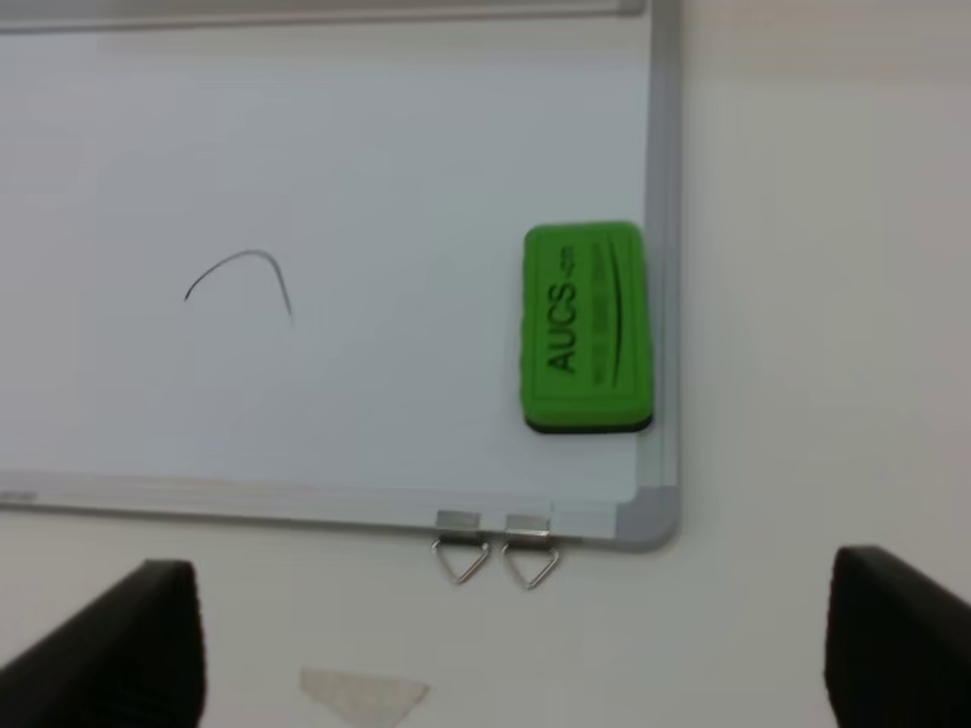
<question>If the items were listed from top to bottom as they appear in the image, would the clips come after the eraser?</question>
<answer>yes</answer>
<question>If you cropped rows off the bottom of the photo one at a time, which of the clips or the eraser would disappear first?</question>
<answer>the clips</answer>
